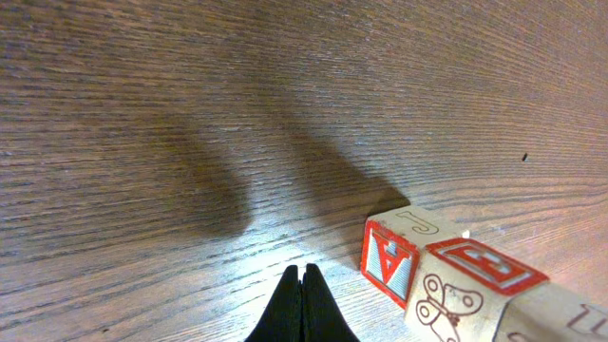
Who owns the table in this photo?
I can't tell from the photo who owns the table.
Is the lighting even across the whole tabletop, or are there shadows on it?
There are soft dark shadows on the tabletop.
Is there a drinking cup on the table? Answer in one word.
No
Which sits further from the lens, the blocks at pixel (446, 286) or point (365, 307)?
point (365, 307)
